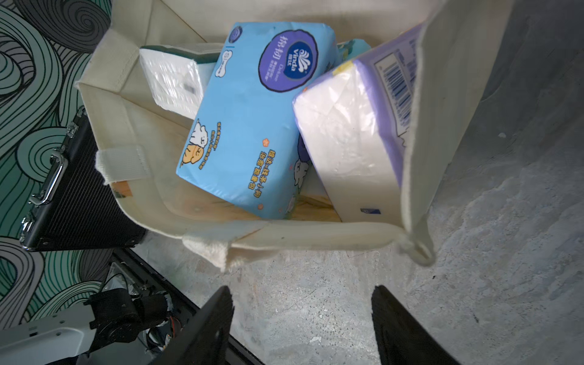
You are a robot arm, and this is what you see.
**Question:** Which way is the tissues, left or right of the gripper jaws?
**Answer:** left

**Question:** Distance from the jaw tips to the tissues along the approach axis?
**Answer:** roughly 96 millimetres

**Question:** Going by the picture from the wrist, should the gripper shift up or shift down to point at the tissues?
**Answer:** up

